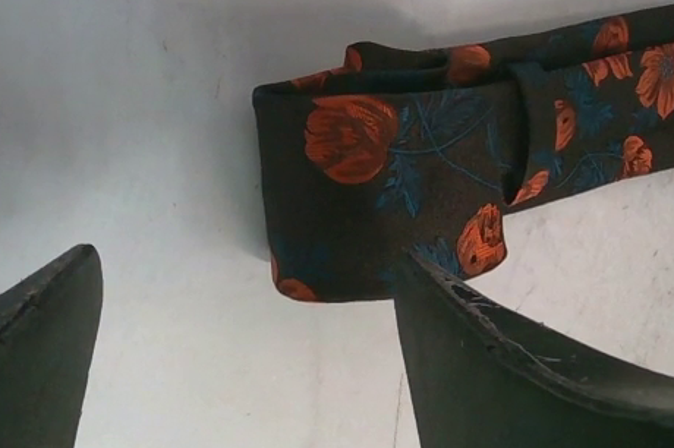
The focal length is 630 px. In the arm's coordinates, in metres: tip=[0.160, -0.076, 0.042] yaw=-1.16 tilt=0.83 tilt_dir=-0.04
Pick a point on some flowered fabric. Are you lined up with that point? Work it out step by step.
Flowered fabric: at (422, 141)
Spot straight below the gripper: (182, 233)
Error right in the image: about 0.046 m
Error up in the image: about 0.029 m
Image right, in the arm's axes = (cos(yaw), sin(yaw)) = (cos(-1.16), sin(-1.16)) = (0.399, -0.917)
Image up, in the arm's axes = (-sin(yaw), cos(yaw)) = (0.917, 0.399)
Move = error right * image right + error up * image up = 0.046 * (0.399, -0.917) + 0.029 * (0.917, 0.399) = (0.045, -0.031) m
New position = tip + move = (0.160, -0.076) + (0.045, -0.031) = (0.205, -0.107) m
Length of the move = sqrt(0.045^2 + (-0.031)^2) = 0.055 m
Lined up (within 0.02 m)? 0.055 >= 0.02, so no
